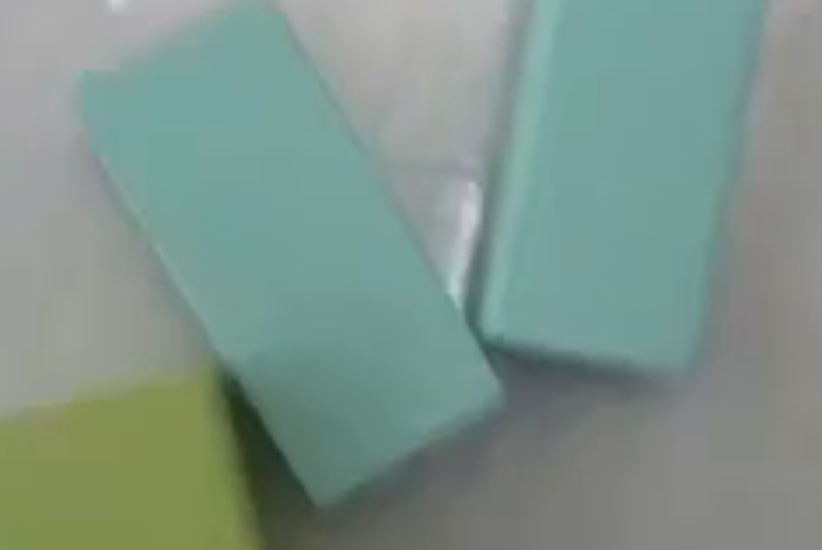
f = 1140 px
Figure out the length of the light teal block at (229, 152). A rough figure will do. I'd say 58 mm.
The light teal block at (229, 152): how wide? A rough figure will do. About 28 mm across.
What's the distance between the yellow-green block at (106, 492) and the light teal block at (229, 152)? A rough figure will do. Roughly 44 mm.
